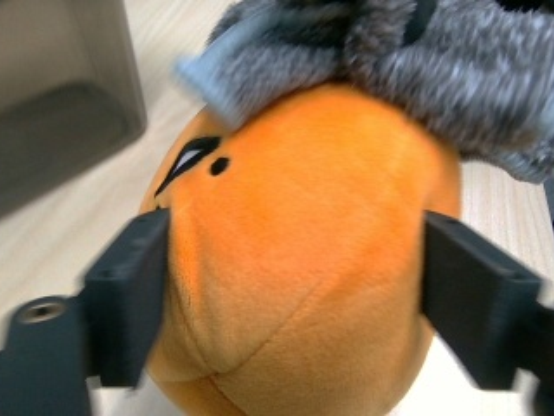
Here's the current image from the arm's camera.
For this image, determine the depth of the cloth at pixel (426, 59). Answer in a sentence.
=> The z-distance from the camera to the cloth at pixel (426, 59) is 107 mm.
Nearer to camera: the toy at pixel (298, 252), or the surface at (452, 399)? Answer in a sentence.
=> From the camera's viewpoint, the closer of the toy at pixel (298, 252) and the surface at (452, 399) is the toy at pixel (298, 252).
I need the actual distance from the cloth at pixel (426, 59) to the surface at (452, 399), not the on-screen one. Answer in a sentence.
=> The vector from the cloth at pixel (426, 59) to the surface at (452, 399) has a length of 135 mm.
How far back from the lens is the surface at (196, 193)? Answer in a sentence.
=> The z-distance from the camera to the surface at (196, 193) is 89 mm.
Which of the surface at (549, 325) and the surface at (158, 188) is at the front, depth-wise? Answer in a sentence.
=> Looking at the surface at (549, 325) and the surface at (158, 188), the camera sits closer to the surface at (549, 325).
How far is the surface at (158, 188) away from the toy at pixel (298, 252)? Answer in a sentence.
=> Measured in 3D, the distance from the surface at (158, 188) to the toy at pixel (298, 252) is 49 mm.
